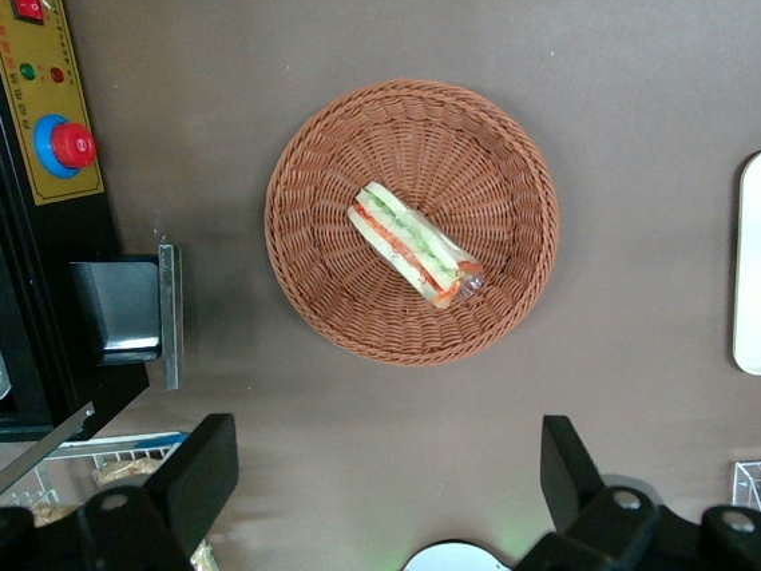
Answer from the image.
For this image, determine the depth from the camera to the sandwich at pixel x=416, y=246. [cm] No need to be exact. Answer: Roughly 48 cm.
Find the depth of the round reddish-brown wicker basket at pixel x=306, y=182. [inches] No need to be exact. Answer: It's 21 in away.
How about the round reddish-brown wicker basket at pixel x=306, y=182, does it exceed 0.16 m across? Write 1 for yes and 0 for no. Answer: 1
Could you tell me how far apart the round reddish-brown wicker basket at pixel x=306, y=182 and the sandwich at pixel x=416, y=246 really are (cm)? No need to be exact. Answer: Around 14 cm.
